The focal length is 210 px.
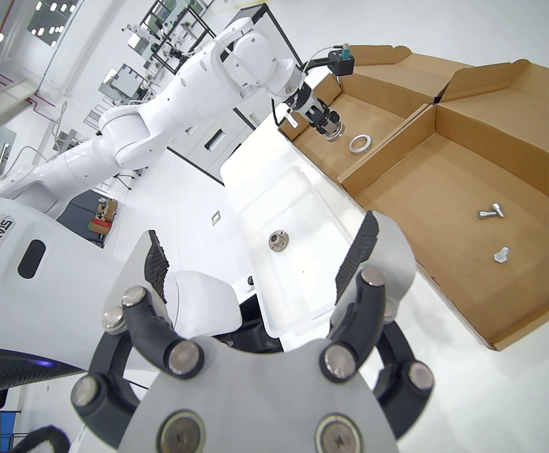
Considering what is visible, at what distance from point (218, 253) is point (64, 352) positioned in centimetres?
177.7

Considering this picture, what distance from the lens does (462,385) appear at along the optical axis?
228 mm

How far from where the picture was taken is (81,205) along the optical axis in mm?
4977

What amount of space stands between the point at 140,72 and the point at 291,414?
7085 mm

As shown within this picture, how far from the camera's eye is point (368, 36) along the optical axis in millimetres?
1690

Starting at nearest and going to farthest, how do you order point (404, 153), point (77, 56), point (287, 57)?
point (404, 153) < point (287, 57) < point (77, 56)

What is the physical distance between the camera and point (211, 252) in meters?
2.175

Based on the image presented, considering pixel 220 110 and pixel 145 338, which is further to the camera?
pixel 220 110

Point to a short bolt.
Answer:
[500,255]

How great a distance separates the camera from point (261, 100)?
3.391ft

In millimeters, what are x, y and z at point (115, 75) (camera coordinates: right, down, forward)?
(-3648, -3640, 5016)

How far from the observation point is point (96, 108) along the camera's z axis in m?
5.299

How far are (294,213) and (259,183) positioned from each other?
0.217 meters

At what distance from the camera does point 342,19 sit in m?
2.039

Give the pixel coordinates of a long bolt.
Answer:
(488, 214)

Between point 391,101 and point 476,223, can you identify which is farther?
point 391,101

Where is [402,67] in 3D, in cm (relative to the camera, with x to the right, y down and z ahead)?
(40.0, -42.2, 52.8)

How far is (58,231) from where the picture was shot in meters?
0.357

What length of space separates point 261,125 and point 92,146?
585 millimetres
